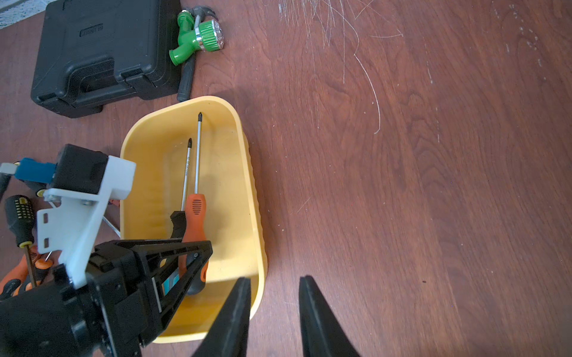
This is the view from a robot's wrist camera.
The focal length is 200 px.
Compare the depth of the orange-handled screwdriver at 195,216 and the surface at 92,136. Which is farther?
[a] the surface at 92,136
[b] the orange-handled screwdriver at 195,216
a
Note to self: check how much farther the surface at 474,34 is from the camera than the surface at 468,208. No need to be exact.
4 cm
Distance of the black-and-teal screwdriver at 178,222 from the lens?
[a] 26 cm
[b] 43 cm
a
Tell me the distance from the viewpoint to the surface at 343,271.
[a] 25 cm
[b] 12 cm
a
